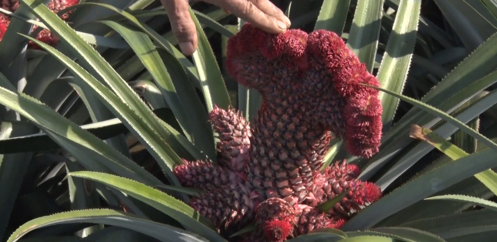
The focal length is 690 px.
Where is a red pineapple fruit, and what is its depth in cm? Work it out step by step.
Location: (290, 137)
Endpoints: (251, 240), (328, 32)
Size in the image = sqrt((328 - 251)^2 + (240 - 32)^2) = 222 px
Real size ≈ 22.1 cm
Distance = focal length * real size / size in the image = 690 * 22.1 / 222 = 68.7 cm
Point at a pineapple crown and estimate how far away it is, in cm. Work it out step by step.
Location: (311, 81)
Endpoints: (233, 36), (381, 124)
Size in the image = sqrt((381 - 233)^2 + (124 - 36)^2) = 172 px
Real size ≈ 16.2 cm
Distance = focal length * real size / size in the image = 690 * 16.2 / 172 = 65.0 cm
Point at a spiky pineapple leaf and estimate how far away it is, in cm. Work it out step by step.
Location: (127, 113)
Endpoints: (27, 37), (181, 163)
Size in the image = sqrt((181 - 27)^2 + (163 - 37)^2) = 199 px
Real size ≈ 22.1 cm
Distance = focal length * real size / size in the image = 690 * 22.1 / 199 = 76.6 cm
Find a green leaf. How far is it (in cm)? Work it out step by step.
Location: (166, 85)
Endpoints: (116, 22), (214, 156)
Size in the image = sqrt((214 - 116)^2 + (156 - 22)^2) = 166 px
Real size ≈ 20.7 cm
Distance = focal length * real size / size in the image = 690 * 20.7 / 166 = 86.0 cm
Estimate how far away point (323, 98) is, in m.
0.656
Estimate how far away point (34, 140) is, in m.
0.790
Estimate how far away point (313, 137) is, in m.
0.683
